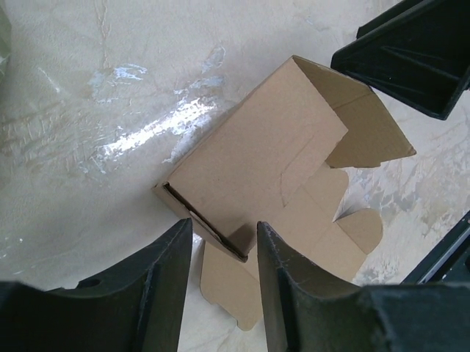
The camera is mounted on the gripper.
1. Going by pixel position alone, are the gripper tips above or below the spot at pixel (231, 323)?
above
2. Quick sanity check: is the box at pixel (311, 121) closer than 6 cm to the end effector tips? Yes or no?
no
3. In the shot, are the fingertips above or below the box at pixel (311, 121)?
below
